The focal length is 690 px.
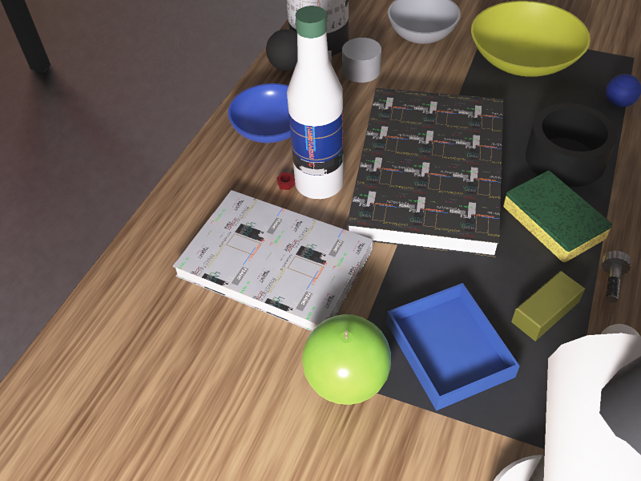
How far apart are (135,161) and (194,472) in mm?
1418

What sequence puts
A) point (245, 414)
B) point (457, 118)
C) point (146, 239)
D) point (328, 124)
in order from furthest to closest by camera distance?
point (457, 118), point (146, 239), point (328, 124), point (245, 414)

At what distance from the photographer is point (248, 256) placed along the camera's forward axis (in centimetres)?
75.1

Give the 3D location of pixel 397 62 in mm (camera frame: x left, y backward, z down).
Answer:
(-111, -992, -256)

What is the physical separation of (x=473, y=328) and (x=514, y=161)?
0.844ft

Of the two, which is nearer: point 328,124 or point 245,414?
point 245,414

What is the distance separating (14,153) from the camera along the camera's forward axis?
1.95 metres

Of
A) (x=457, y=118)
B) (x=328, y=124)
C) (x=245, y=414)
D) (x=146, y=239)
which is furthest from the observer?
(x=457, y=118)

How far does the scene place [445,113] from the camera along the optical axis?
34.67 inches

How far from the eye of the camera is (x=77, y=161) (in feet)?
6.30

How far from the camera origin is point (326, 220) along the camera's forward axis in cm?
80.6

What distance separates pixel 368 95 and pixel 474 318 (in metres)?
0.38

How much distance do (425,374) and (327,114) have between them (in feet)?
0.94

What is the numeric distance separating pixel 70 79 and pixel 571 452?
2.09 meters

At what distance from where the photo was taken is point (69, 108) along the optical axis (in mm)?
2067

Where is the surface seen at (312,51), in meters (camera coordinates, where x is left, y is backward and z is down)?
(0.008, -0.684, -0.187)

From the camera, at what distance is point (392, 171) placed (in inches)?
32.19

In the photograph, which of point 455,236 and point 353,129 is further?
point 353,129

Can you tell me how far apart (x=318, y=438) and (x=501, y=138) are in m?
0.44

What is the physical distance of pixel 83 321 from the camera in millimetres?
728

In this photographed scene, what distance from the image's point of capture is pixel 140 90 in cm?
211.2

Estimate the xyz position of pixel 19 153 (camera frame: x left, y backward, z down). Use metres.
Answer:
(0.851, -1.949, -0.246)

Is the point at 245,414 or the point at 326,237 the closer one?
the point at 245,414
